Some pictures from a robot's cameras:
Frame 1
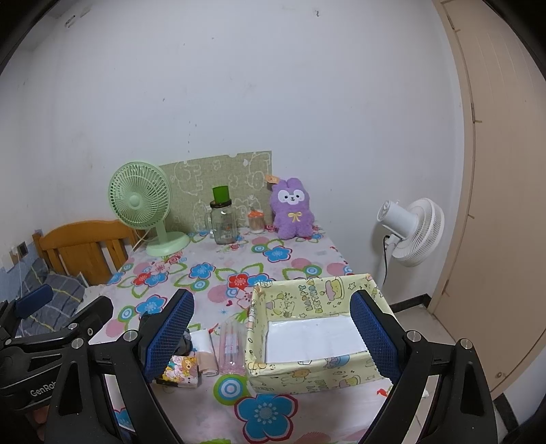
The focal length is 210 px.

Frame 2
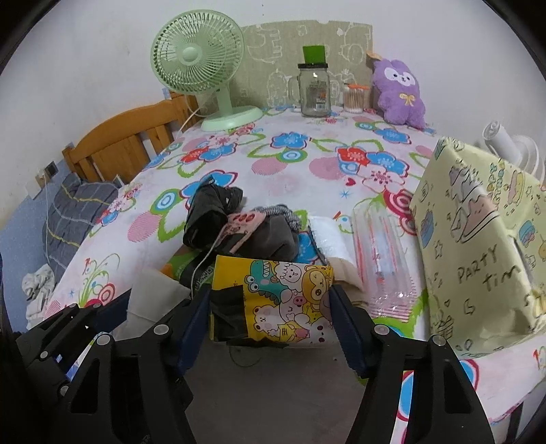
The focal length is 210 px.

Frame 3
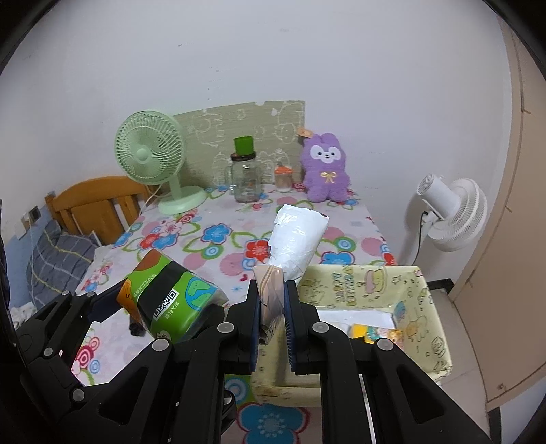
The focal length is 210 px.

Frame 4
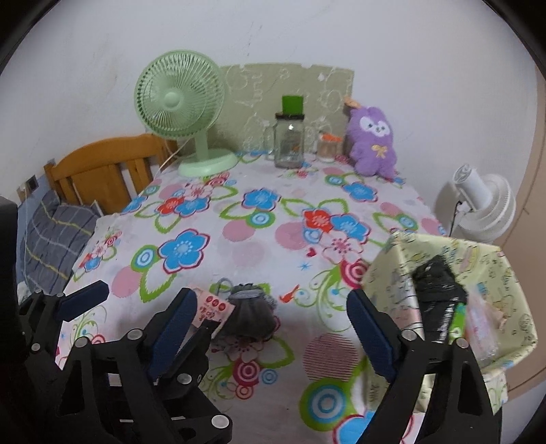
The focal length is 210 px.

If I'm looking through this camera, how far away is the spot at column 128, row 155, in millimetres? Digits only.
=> 603
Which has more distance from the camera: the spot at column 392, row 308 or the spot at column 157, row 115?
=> spot at column 157, row 115
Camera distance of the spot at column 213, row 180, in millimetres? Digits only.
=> 479
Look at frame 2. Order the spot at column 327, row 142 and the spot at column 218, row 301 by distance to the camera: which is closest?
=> spot at column 218, row 301
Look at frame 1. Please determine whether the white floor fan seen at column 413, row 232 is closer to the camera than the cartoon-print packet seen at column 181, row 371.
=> nope
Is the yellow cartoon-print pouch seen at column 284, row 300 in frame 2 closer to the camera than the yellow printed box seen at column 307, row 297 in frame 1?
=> yep
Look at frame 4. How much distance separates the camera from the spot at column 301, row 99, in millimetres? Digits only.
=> 411
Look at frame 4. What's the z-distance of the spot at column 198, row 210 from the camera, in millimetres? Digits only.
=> 382
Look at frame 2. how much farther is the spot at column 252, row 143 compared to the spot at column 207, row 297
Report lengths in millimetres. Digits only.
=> 266
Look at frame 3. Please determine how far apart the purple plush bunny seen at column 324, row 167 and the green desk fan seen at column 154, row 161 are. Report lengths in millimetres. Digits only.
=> 457
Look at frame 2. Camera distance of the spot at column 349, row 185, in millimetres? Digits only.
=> 244
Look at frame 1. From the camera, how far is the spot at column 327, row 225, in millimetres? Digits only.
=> 850
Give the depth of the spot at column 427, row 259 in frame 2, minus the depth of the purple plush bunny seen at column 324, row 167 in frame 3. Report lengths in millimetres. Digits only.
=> -414
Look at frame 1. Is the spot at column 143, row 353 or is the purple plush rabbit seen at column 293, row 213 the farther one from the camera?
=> purple plush rabbit seen at column 293, row 213
